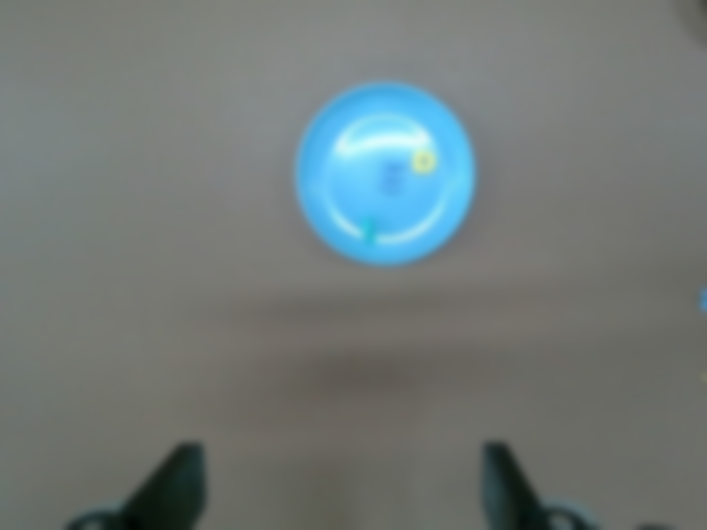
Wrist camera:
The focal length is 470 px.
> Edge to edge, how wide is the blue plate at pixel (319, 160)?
7.8 inches.
